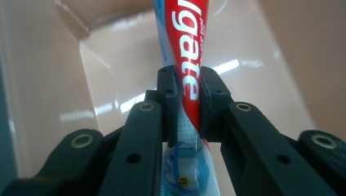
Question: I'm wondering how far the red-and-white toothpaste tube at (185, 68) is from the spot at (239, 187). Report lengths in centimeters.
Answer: 6.0 cm.

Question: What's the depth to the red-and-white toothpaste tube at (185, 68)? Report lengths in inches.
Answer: 3.8 in.

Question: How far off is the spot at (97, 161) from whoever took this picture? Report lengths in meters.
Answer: 0.058 m.

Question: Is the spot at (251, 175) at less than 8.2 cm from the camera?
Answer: Yes.

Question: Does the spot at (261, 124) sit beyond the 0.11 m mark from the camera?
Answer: No.

